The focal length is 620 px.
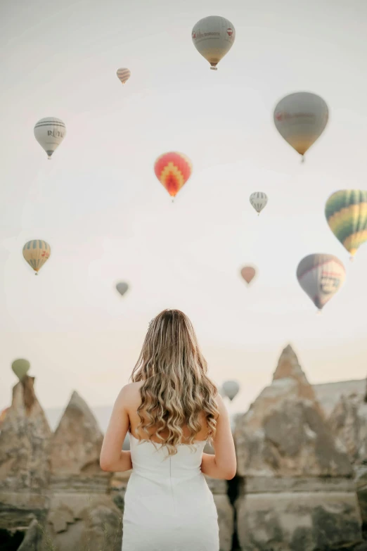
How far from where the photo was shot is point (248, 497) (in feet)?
30.7

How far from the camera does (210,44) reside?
755 inches

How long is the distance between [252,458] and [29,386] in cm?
397

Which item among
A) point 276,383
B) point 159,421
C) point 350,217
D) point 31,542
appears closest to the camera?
point 159,421

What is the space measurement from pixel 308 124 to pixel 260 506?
11.1 metres

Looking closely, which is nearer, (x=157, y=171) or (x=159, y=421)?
(x=159, y=421)

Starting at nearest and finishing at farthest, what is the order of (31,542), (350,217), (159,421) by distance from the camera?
1. (159,421)
2. (31,542)
3. (350,217)

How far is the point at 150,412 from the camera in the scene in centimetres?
268

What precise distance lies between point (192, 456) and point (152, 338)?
0.55m

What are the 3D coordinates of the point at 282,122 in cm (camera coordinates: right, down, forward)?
(279, -427, 1742)

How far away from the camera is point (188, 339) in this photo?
280 centimetres

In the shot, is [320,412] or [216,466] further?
[320,412]

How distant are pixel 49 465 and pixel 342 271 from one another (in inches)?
504

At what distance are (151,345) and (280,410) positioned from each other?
761 cm

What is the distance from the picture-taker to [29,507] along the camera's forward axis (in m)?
9.58

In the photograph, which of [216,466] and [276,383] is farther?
[276,383]

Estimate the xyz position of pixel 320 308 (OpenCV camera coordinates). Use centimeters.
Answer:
(437, 106, 1988)

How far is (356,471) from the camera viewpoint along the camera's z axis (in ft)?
32.8

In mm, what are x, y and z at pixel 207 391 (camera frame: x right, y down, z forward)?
(104, 511, 2742)

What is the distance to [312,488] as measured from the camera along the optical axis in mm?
9445

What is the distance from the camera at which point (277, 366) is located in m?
10.4

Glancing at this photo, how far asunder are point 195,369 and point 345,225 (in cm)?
1752

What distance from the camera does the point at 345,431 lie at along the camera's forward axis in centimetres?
1113
